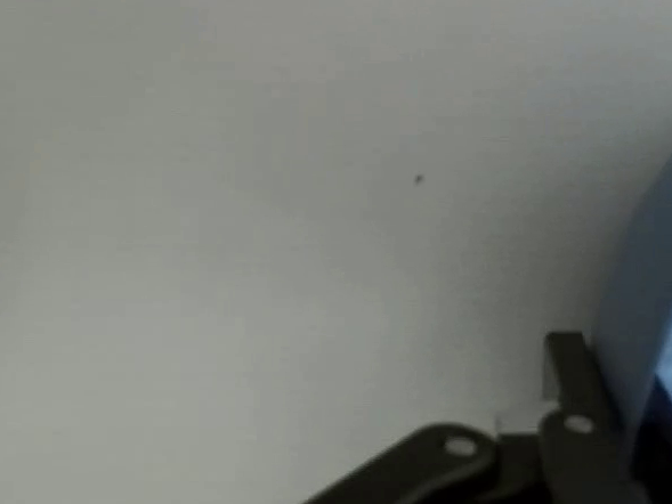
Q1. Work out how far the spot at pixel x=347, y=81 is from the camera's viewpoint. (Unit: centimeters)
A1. That's 18.1 centimeters.

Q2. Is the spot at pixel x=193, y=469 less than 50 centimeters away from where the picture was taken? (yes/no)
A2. yes

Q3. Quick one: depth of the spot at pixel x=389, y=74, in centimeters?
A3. Depth: 18.1 centimeters.

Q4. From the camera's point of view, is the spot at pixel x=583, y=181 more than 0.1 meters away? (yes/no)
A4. yes

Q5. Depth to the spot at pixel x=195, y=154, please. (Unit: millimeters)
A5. 183 millimeters or so.

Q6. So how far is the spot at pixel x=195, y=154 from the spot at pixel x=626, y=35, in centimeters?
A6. The distance is about 9.8 centimeters.

